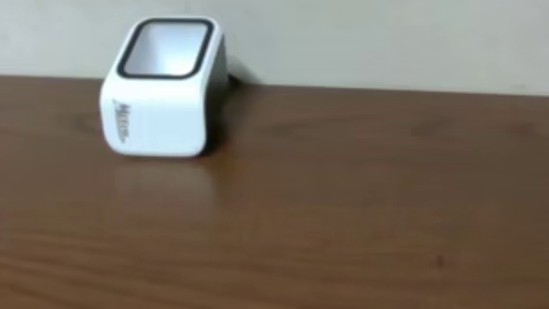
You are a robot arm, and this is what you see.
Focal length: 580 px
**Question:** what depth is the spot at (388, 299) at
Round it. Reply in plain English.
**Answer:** Estimated at 33 cm.

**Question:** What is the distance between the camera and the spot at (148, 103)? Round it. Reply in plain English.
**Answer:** It's roughly 48 cm from the lens.

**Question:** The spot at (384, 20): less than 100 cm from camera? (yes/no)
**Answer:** Yes

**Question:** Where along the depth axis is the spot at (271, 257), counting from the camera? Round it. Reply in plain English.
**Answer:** The depth is 37 cm.

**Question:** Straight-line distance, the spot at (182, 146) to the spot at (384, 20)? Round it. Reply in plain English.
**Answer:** Close to 23 cm.

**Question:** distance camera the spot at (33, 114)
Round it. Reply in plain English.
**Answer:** The spot at (33, 114) sits about 59 cm away.

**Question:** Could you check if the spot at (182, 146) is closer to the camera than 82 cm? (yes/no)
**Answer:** Yes

